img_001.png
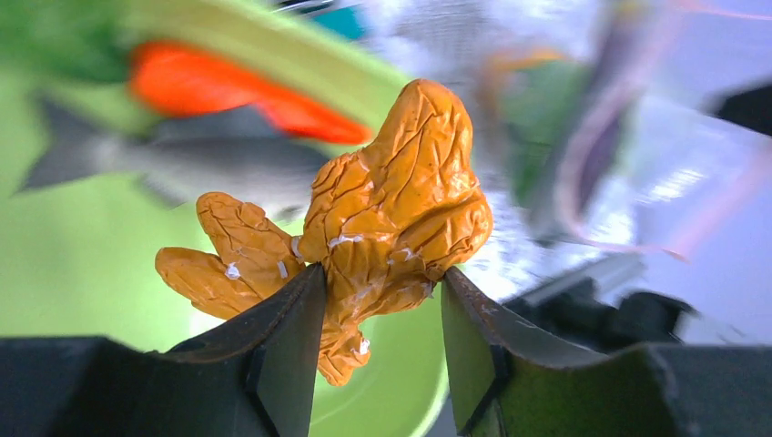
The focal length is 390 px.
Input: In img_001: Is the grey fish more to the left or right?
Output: left
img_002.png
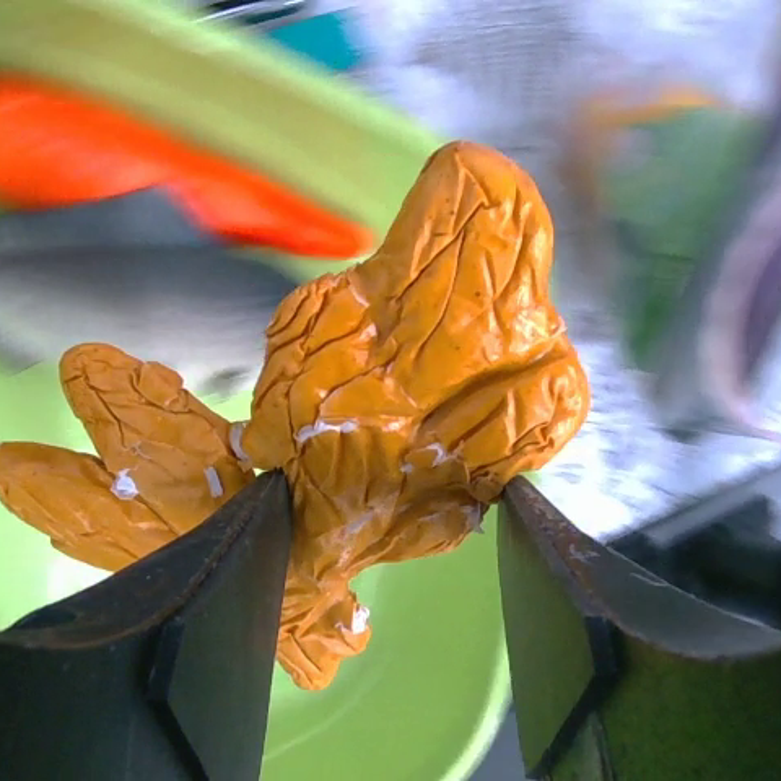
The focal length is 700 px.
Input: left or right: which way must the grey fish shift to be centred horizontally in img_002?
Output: right
